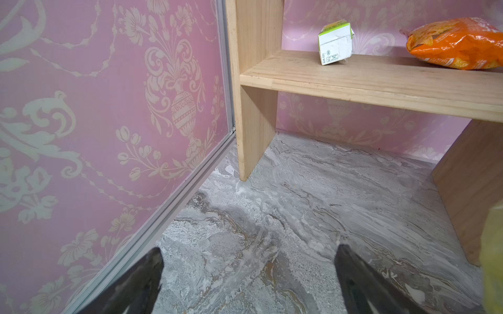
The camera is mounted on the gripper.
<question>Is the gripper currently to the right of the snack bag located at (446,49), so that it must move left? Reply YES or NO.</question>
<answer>NO</answer>
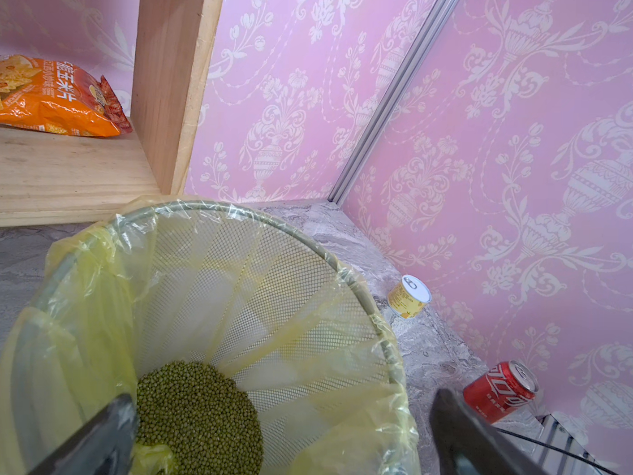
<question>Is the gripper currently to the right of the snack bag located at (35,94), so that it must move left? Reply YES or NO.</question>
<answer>YES</answer>
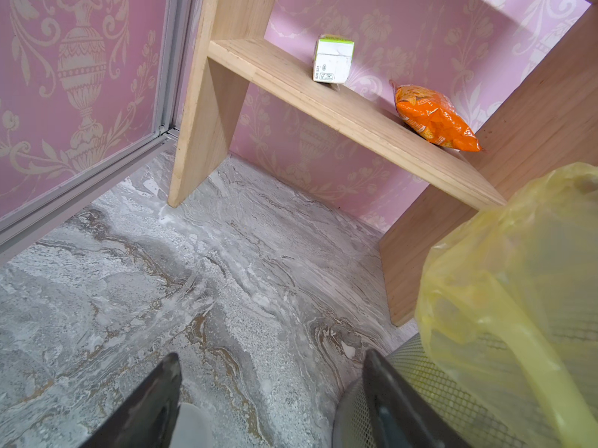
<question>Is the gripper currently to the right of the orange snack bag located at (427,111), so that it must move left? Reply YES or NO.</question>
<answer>NO</answer>
